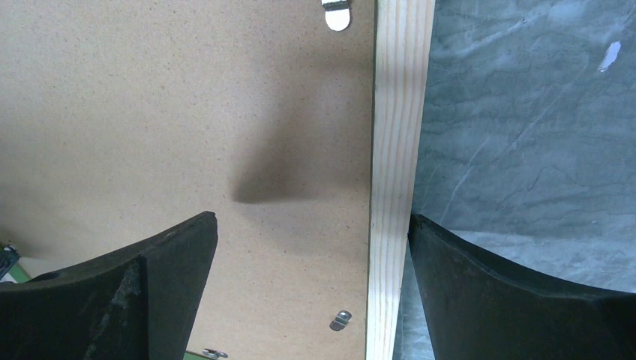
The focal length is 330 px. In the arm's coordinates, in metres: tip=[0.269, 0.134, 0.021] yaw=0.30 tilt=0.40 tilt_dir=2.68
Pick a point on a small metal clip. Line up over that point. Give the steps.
Small metal clip: at (340, 320)
Spot straight below the gripper: (318, 206)
Error right in the picture ≈ 0.014 m
Error up in the picture ≈ -0.086 m
Picture right, in the arm's axes = (cos(yaw), sin(yaw)) = (cos(0.30), sin(0.30)) = (0.955, 0.296)
Picture up, in the arm's axes = (-sin(yaw), cos(yaw)) = (-0.296, 0.955)
Move = error right × picture right + error up × picture up = 0.014 × (0.955, 0.296) + (-0.086) × (-0.296, 0.955) = (0.039, -0.078) m
New position = tip + move = (0.269, 0.134) + (0.039, -0.078) = (0.308, 0.056) m
Length of the move = √(0.039² + (-0.078)²) = 0.087 m
Lined up before moving (within 0.02 m)? 0.087 ≥ 0.02, so no
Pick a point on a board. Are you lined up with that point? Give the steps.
Board: at (186, 106)
Spot straight below the gripper: (318, 206)
Error right in the picture ≈ -0.062 m
Error up in the picture ≈ 0.043 m
Picture right, in the arm's axes = (cos(yaw), sin(yaw)) = (cos(0.30), sin(0.30)) = (0.955, 0.296)
Picture up, in the arm's axes = (-sin(yaw), cos(yaw)) = (-0.296, 0.955)
Move = error right × picture right + error up × picture up = -0.062 × (0.955, 0.296) + 0.043 × (-0.296, 0.955) = (-0.072, 0.023) m
New position = tip + move = (0.269, 0.134) + (-0.072, 0.023) = (0.197, 0.157) m
Length of the move = √((-0.072)² + 0.023²) = 0.076 m
Lined up (within 0.02 m)? 0.076 ≥ 0.02, so no
